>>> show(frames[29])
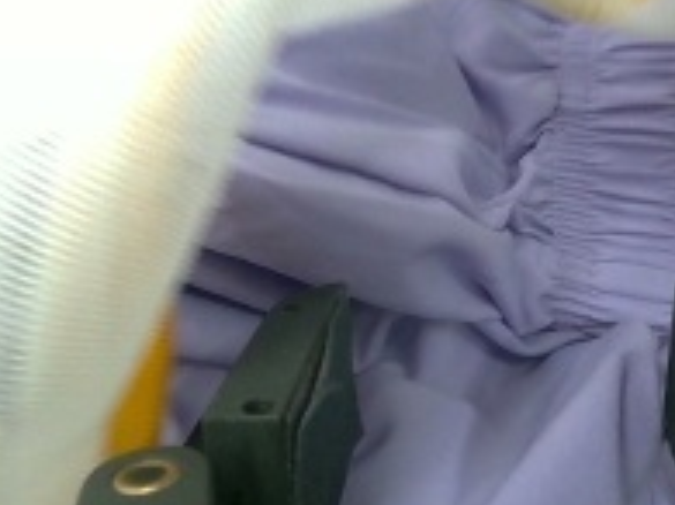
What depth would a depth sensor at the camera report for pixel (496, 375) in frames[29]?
~0.165m
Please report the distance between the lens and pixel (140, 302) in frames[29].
~0.102m
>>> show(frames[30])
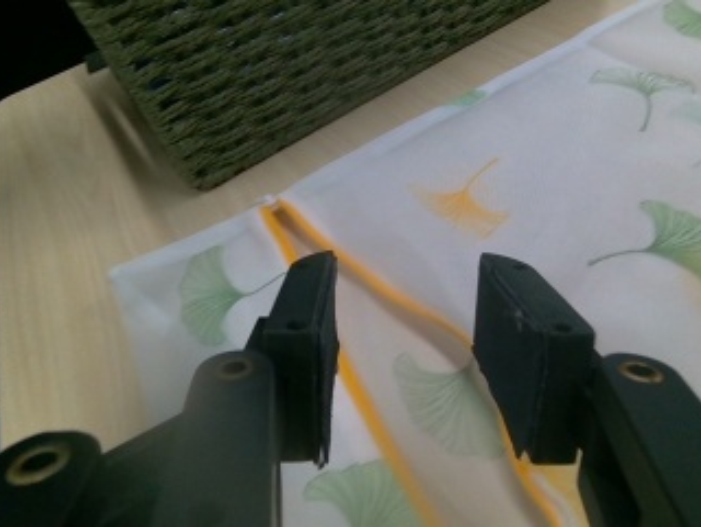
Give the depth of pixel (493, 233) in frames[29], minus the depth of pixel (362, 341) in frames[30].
-0.037m
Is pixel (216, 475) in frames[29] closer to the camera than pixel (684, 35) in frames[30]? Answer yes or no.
Yes
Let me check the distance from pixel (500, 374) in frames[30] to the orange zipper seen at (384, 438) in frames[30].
~0.101m
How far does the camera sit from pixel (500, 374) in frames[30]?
~0.089m
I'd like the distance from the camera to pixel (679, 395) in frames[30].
~0.061m
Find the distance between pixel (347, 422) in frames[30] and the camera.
~0.185m
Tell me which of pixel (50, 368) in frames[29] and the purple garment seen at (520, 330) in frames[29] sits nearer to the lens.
Pixel (50, 368) in frames[29]
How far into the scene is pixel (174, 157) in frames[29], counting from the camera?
~0.097m
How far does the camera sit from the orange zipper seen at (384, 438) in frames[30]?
~0.178m
